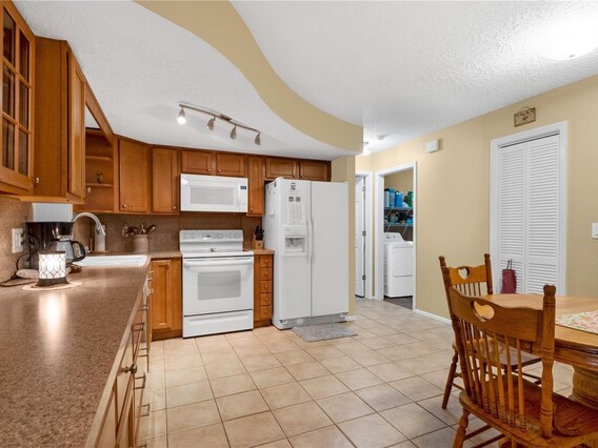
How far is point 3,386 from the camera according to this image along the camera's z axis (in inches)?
25.6

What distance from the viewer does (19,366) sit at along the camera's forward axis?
738 millimetres

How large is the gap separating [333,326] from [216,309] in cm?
136

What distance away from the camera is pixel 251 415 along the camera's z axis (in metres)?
2.07

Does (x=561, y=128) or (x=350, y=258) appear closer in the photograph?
(x=561, y=128)

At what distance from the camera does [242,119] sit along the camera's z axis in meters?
2.93

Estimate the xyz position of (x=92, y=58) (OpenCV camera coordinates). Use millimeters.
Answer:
(-1136, -913, 1840)

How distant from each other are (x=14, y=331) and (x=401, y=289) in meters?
5.07

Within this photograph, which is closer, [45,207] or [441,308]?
[45,207]

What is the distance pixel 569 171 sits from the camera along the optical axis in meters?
2.78

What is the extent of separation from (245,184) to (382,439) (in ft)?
9.80

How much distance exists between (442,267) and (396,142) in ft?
11.0

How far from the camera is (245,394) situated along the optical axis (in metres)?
2.33

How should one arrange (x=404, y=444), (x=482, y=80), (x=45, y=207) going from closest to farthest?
1. (x=404, y=444)
2. (x=45, y=207)
3. (x=482, y=80)

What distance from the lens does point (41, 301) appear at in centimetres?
134

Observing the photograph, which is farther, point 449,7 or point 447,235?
point 447,235

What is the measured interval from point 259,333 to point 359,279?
7.72ft

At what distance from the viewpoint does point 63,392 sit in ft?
2.06

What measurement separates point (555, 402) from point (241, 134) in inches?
126

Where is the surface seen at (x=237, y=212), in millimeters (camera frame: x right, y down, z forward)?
(-765, -137, 4109)

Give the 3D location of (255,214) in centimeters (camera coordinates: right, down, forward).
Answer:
(-55, -13, 416)

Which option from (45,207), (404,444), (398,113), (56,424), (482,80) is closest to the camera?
(56,424)

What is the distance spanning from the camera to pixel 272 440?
1.83 meters
